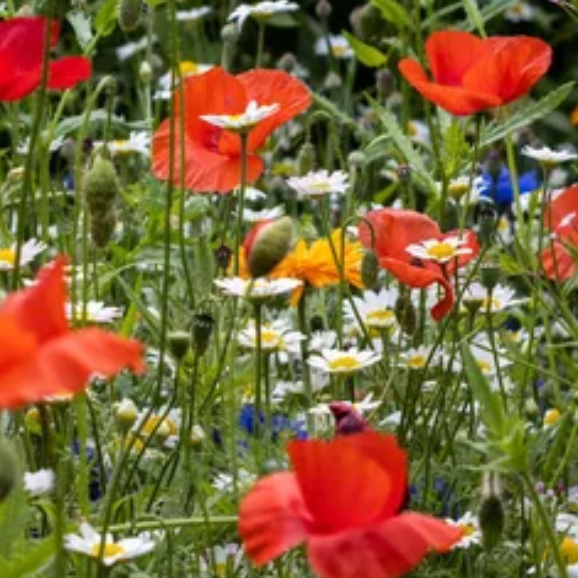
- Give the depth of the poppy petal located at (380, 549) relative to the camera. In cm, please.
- 83.8cm.
